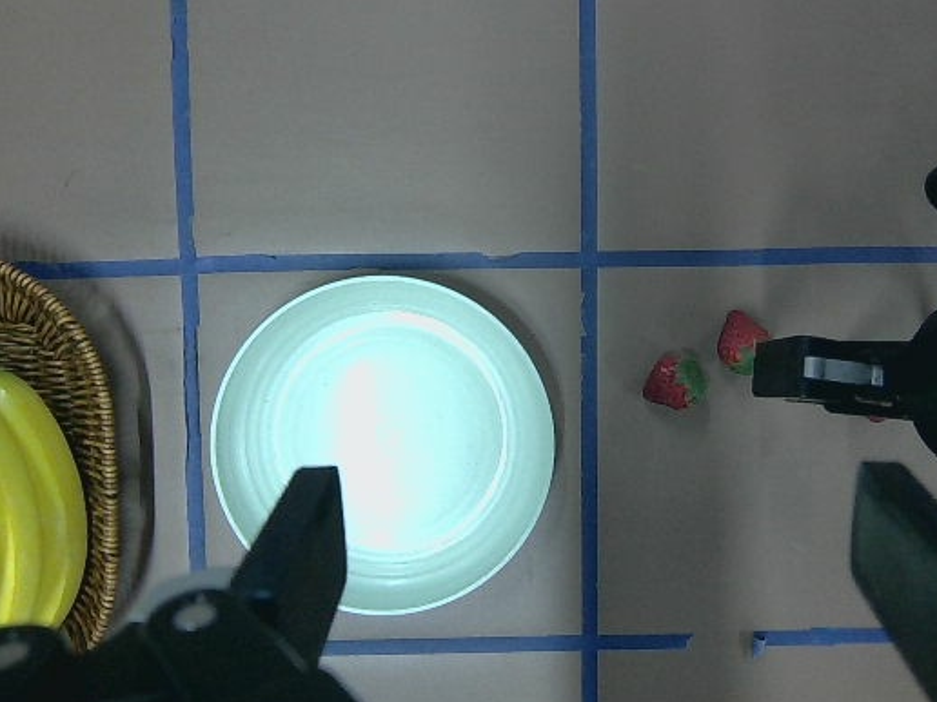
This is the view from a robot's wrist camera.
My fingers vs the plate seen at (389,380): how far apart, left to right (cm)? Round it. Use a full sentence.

Lining my fingers up with the plate seen at (389,380) takes a sideways move of 11 centimetres to the left.

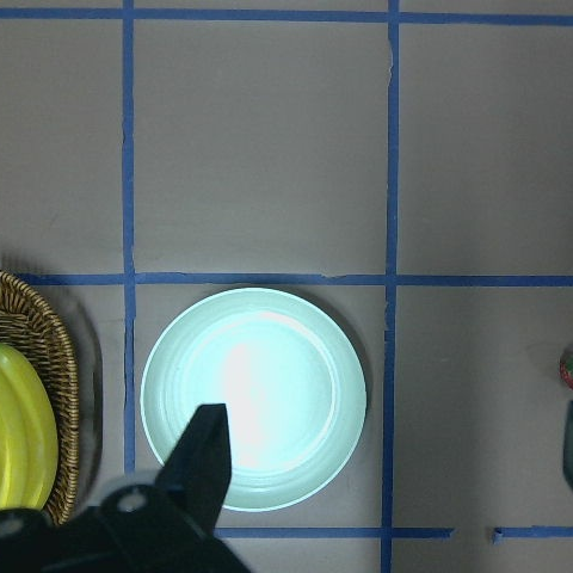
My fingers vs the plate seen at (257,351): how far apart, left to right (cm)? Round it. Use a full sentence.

Lining my fingers up with the plate seen at (257,351) takes a sideways move of 11 centimetres to the left.

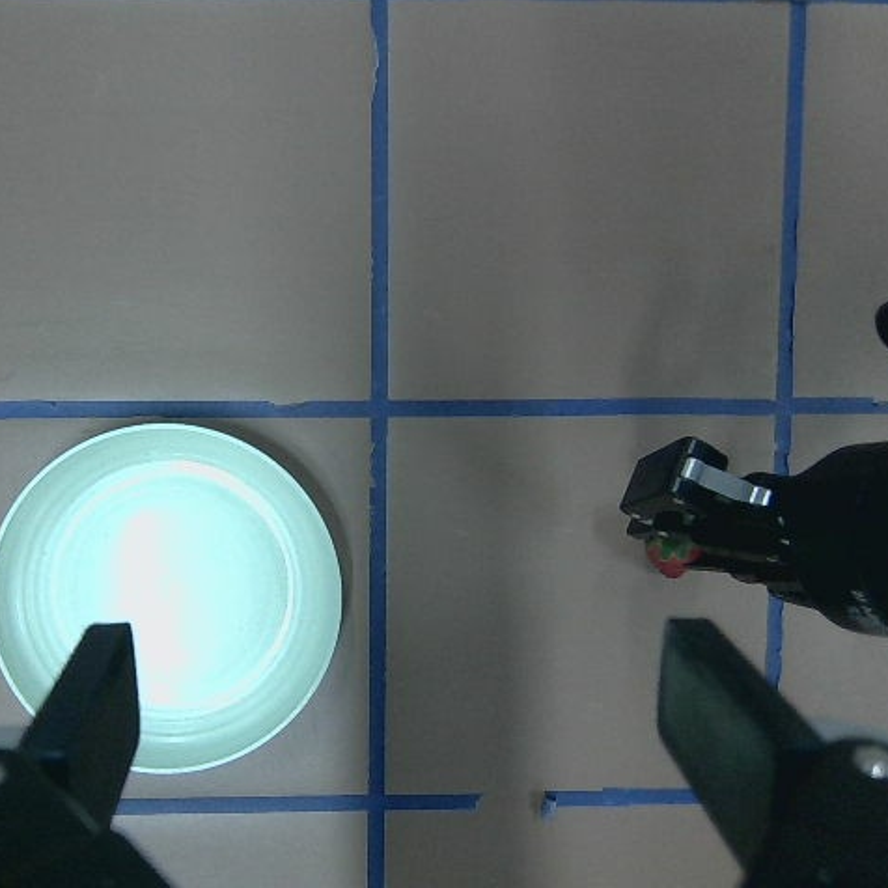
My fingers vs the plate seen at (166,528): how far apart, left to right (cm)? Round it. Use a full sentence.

Lining my fingers up with the plate seen at (166,528) takes a sideways move of 11 centimetres to the left.

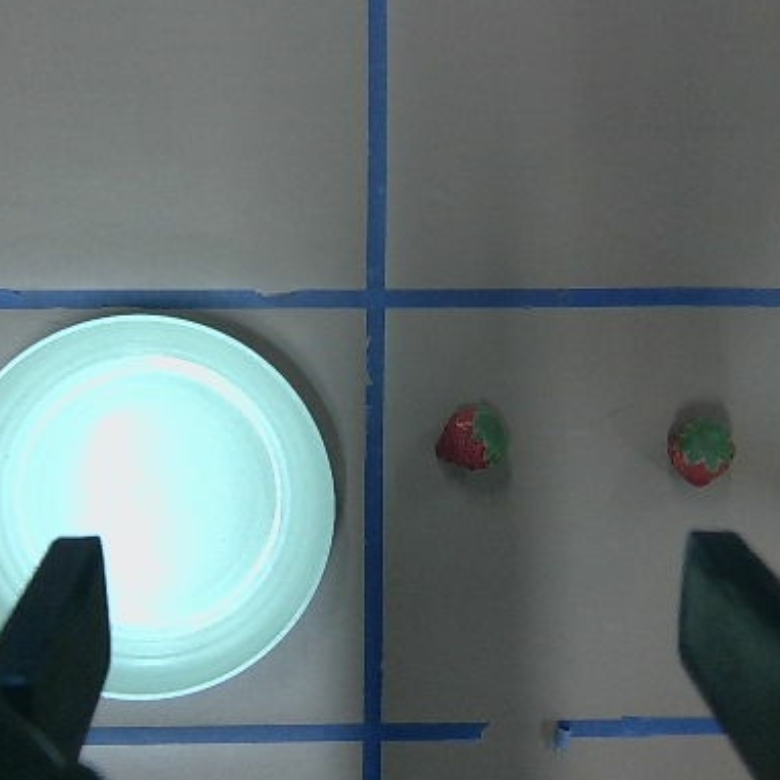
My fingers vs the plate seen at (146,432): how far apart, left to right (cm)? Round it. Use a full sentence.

Lining my fingers up with the plate seen at (146,432) takes a sideways move of 11 centimetres to the left.

